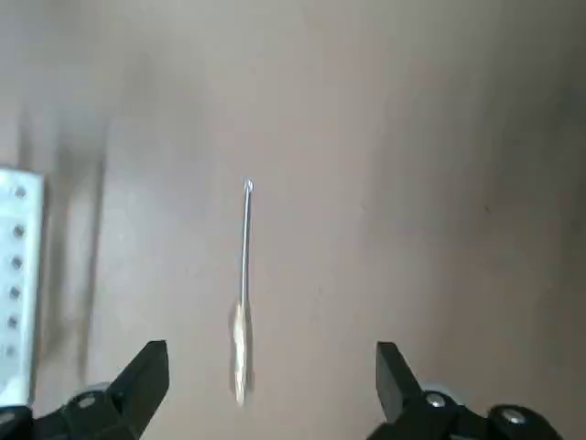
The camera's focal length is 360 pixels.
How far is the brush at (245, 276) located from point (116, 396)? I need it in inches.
about 8.0 in
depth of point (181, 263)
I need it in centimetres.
about 30.7 cm
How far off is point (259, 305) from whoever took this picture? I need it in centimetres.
about 31.1 cm
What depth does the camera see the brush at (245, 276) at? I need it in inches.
about 12.1 in
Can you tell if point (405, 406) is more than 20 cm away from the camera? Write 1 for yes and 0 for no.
0
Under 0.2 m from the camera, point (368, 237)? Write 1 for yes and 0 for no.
0
